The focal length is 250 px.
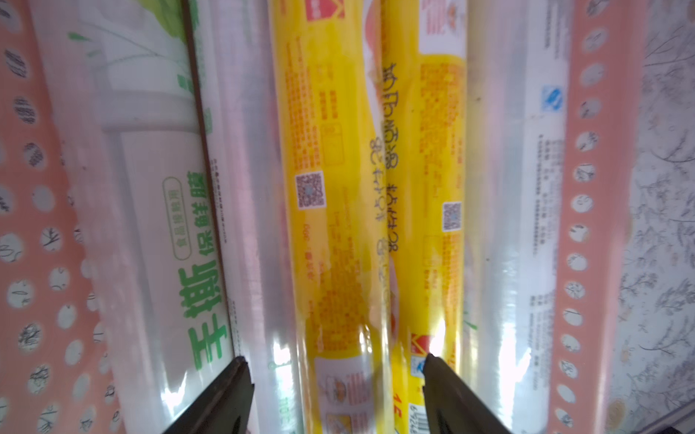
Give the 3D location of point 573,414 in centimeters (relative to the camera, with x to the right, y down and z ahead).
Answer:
(12.7, 10.4, 13.9)

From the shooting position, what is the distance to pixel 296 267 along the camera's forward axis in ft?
0.305

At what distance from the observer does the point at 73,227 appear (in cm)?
9.5

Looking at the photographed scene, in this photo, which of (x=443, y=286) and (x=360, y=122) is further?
(x=443, y=286)

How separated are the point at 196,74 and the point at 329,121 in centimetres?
7.0

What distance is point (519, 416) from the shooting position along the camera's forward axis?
12.2 cm

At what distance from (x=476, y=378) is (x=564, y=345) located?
0.202 feet

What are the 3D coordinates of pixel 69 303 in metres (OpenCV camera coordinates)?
(-0.107, 0.031, 0.091)

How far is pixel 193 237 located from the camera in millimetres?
102

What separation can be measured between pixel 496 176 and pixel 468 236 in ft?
0.092

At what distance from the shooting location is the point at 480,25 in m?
0.106

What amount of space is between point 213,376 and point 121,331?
0.041 meters

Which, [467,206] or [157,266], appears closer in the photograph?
[157,266]

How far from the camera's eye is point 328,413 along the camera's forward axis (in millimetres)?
96

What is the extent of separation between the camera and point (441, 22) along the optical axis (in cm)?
9.2

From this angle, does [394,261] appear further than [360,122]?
Yes

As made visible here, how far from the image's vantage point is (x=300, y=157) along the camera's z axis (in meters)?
0.085

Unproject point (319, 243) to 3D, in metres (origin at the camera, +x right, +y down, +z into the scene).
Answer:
(-0.010, 0.009, 0.087)

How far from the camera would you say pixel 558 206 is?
0.375ft

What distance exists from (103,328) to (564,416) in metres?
0.241

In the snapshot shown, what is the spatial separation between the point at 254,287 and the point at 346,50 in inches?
3.76
